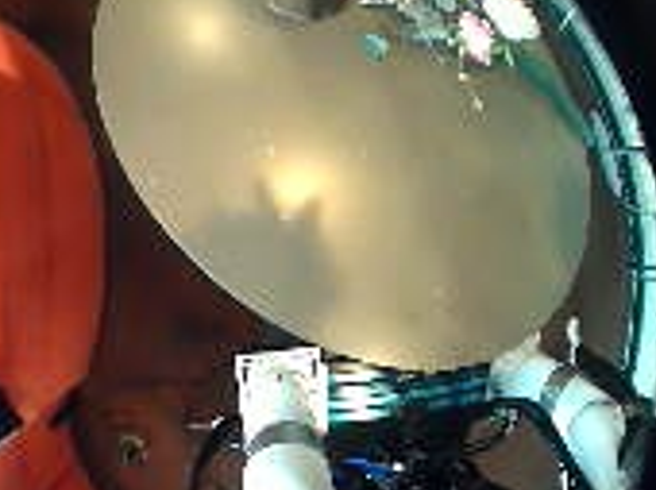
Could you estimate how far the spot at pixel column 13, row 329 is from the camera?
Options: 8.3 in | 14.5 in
14.5 in
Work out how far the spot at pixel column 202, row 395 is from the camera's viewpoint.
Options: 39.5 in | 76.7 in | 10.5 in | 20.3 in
39.5 in
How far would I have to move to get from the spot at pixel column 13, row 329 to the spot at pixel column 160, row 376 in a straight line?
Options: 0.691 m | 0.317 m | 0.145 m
0.691 m
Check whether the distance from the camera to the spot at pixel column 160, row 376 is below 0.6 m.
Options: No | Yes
No
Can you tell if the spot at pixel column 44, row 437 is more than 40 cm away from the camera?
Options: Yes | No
Yes
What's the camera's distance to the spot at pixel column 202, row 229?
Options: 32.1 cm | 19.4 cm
32.1 cm
